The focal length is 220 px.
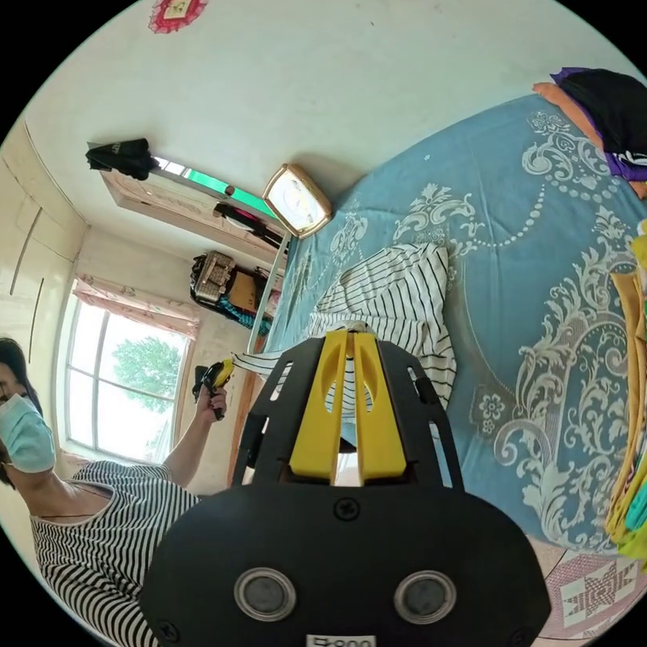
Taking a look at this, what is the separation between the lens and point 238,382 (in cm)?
384.8

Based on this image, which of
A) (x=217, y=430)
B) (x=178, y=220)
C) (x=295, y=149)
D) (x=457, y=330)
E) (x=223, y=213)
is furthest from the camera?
(x=217, y=430)

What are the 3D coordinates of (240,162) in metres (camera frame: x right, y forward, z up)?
(-0.553, 1.172, 1.025)

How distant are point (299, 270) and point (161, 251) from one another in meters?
3.26

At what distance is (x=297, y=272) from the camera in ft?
4.65

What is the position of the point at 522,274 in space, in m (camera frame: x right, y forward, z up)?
(0.376, 0.310, 0.103)

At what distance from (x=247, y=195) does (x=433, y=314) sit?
1652 mm

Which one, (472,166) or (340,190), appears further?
(340,190)

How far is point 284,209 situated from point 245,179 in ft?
1.21

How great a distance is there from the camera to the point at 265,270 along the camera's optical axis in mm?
3088

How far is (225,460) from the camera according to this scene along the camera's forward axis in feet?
11.94

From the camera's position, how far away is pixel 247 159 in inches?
45.14

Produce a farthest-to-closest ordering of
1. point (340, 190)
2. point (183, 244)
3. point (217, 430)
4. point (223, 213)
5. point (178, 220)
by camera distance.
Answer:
1. point (217, 430)
2. point (183, 244)
3. point (178, 220)
4. point (223, 213)
5. point (340, 190)

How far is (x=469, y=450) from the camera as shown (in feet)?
0.97

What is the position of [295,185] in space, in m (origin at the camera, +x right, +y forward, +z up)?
(-0.179, 1.169, 0.807)

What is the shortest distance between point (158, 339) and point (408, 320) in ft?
13.61

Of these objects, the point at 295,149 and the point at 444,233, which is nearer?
the point at 444,233

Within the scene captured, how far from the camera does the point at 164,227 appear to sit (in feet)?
7.74

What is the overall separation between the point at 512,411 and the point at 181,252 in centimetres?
405.0

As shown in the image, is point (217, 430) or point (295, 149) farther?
point (217, 430)

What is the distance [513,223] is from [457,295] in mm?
219

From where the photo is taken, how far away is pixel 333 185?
120.1 centimetres

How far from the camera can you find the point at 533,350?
10.32 inches
